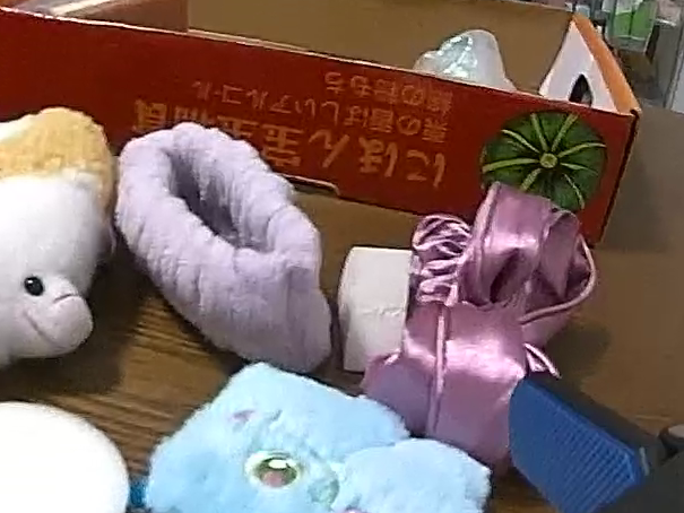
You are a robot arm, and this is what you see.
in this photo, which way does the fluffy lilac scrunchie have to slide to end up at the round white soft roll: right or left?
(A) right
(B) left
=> (B) left
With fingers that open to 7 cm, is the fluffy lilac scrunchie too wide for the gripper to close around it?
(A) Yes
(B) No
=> (B) No
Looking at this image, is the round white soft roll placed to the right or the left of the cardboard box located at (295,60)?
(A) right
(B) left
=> (B) left
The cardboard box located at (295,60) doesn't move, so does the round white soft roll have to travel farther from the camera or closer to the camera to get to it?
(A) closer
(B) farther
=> (B) farther
